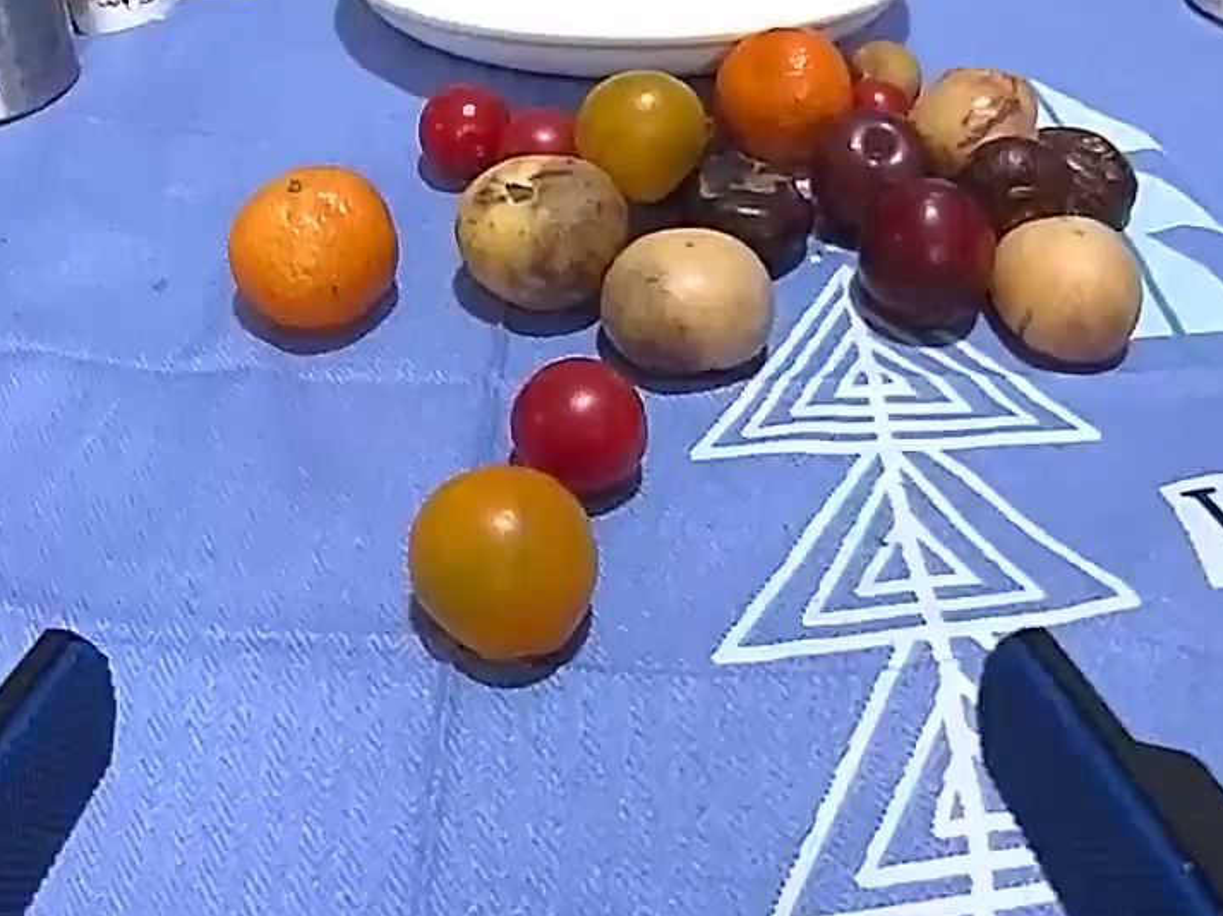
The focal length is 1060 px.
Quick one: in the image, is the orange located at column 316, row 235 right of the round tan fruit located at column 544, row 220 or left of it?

left

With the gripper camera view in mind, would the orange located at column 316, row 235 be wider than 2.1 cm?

Yes.

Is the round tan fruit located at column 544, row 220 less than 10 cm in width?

Yes.

